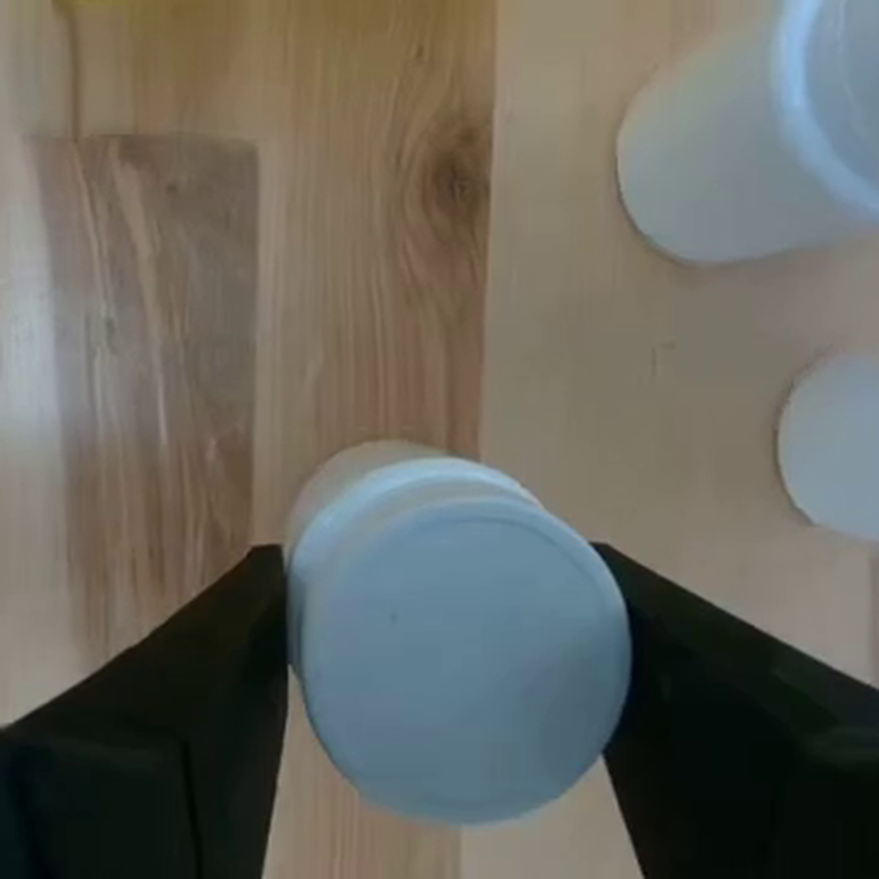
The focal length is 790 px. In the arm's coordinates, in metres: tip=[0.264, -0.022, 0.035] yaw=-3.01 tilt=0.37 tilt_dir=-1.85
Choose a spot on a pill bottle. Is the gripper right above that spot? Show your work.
Pill bottle: pixel (452, 640)
Spot straight below the gripper: (443, 586)
Error right in the image: about -0.005 m
Error up in the image: about -0.001 m
Image right, in the arm's axes = (cos(yaw), sin(yaw)) = (cos(-3.01), sin(-3.01)) = (-0.991, -0.131)
Image up, in the arm's axes = (-sin(yaw), cos(yaw)) = (0.131, -0.991)
Move = error right * image right + error up * image up = -0.005 * (-0.991, -0.131) + (-0.001) * (0.131, -0.991) = (0.005, 0.002) m
New position = tip + move = (0.264, -0.022) + (0.005, 0.002) = (0.269, -0.020) m
Length of the move = sqrt(0.005^2 + 0.002^2) = 0.005 m
Lined up (within 0.02 m)? 0.005 < 0.02, so yes
